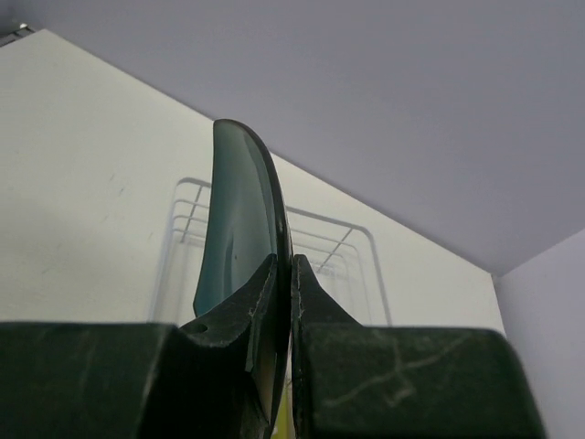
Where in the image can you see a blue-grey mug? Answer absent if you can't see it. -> absent
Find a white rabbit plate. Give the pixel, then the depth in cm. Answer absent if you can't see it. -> absent
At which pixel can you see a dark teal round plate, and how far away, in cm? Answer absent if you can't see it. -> [245, 229], 19.6 cm
